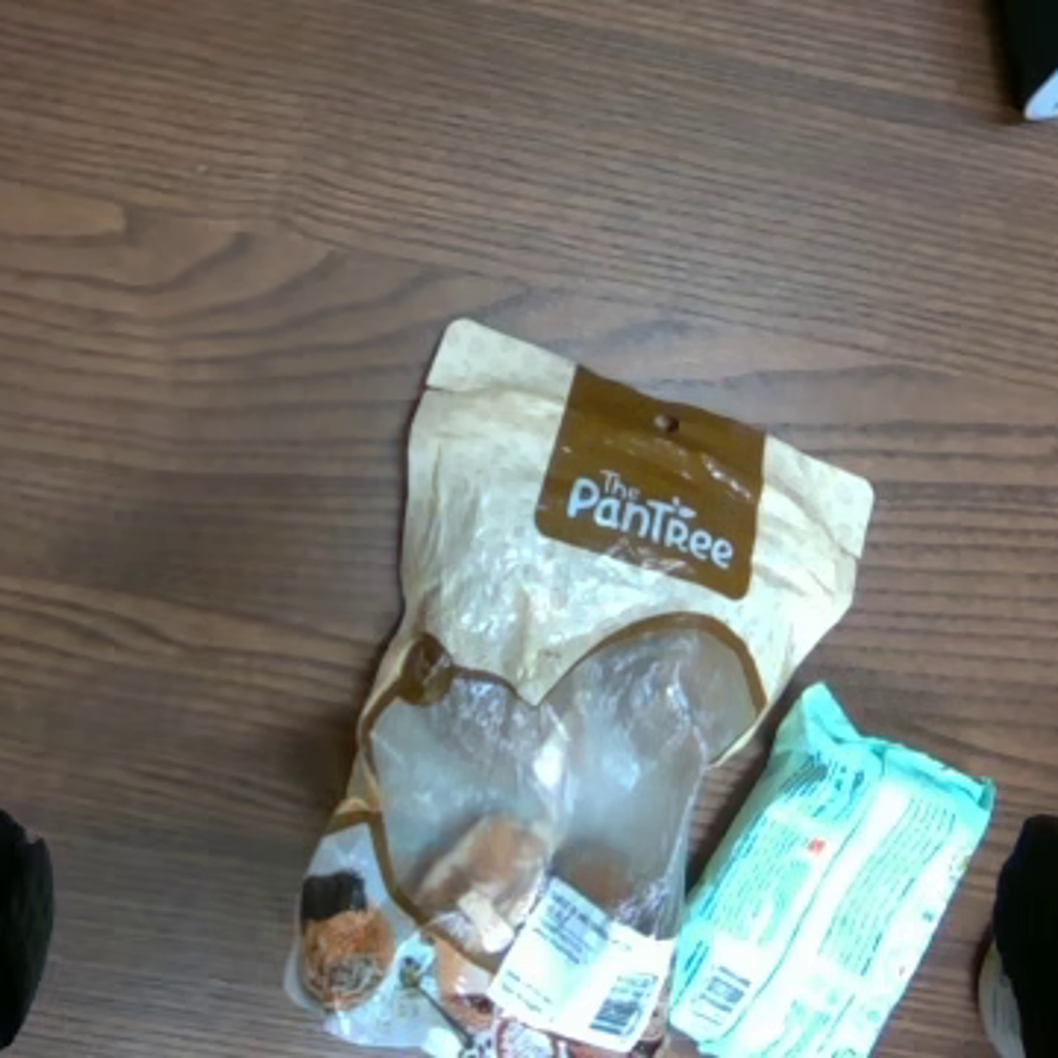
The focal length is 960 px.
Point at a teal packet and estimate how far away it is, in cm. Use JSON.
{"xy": [821, 897], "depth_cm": 30.3}
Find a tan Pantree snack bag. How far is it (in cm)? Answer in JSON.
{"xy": [630, 545], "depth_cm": 28.5}
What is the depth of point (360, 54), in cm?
31.1
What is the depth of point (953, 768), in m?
0.33
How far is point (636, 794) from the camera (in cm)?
28.8
